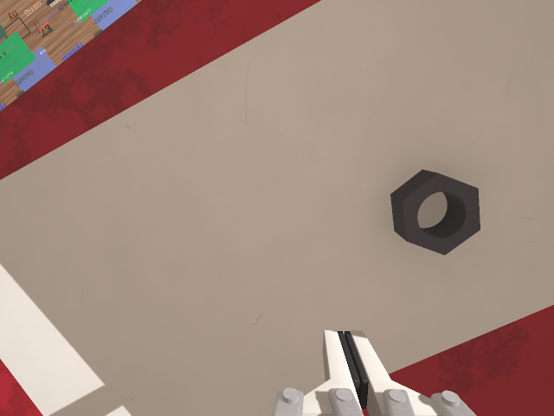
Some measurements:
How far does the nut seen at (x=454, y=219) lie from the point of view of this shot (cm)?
18.5 centimeters, roughly.
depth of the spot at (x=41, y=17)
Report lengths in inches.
About 33.8 inches from the camera.
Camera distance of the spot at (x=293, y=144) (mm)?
Close to 188 millimeters.
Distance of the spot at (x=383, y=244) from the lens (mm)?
About 200 millimeters.
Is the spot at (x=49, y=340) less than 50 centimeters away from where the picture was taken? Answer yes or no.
yes
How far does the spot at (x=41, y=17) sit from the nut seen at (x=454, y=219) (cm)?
It comes to 108.8 centimeters.
